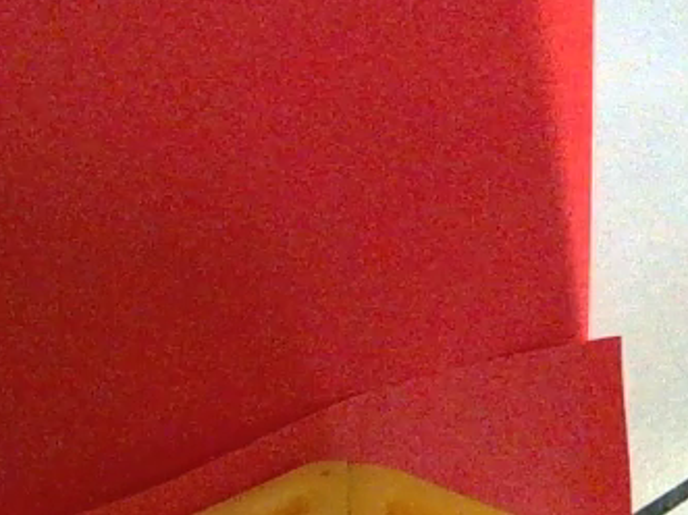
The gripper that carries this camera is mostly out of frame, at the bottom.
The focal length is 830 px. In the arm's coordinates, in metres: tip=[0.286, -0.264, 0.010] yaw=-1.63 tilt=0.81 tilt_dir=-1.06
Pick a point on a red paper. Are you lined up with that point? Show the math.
Red paper: pixel (194, 5)
Where the gripper would land if lowered vertically: (333, 505)
Offset right in the image ≈ -0.018 m
Offset up in the image ≈ 0.054 m
Image right, in the arm's axes = (cos(yaw), sin(yaw)) = (cos(-1.63), sin(-1.63)) = (-0.059, -0.998)
Image up, in the arm's axes = (-sin(yaw), cos(yaw)) = (0.998, -0.059)
Move = offset right × image right + offset up × image up = -0.018 × (-0.059, -0.998) + 0.054 × (0.998, -0.059) = (0.055, 0.015) m
New position = tip + move = (0.286, -0.264) + (0.055, 0.015) = (0.341, -0.249) m
Distance to move = √(0.055² + 0.015²) = 0.057 m
Lined up (within 0.02 m)? 0.057 ≥ 0.02, so no
